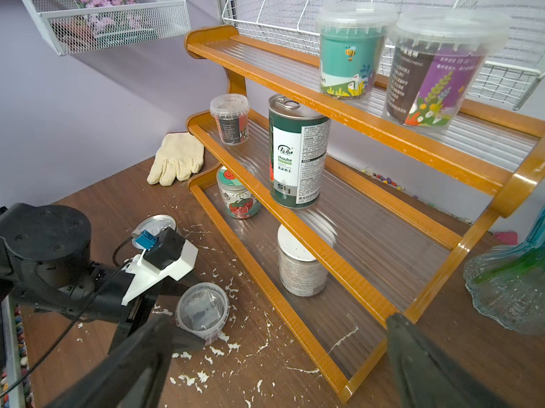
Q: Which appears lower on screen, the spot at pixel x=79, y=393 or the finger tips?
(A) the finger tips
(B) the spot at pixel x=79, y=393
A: B
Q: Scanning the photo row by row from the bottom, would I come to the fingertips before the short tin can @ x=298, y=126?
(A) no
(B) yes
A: B
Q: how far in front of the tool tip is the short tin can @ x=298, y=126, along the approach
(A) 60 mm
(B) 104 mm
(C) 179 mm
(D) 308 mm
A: C
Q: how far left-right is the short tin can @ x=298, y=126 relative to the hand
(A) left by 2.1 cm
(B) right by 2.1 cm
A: B
